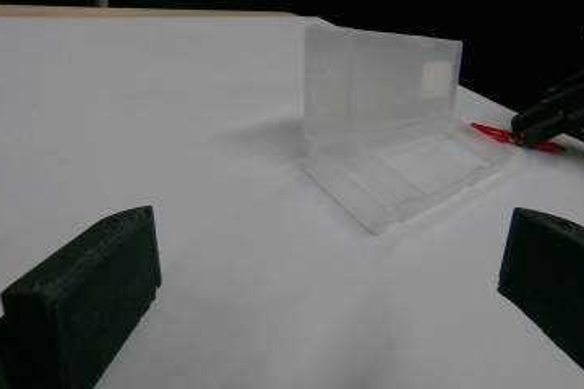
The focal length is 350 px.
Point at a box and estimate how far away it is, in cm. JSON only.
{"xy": [398, 156], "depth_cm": 31.0}
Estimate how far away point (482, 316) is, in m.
0.189
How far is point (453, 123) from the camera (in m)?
0.378
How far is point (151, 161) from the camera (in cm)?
21.9
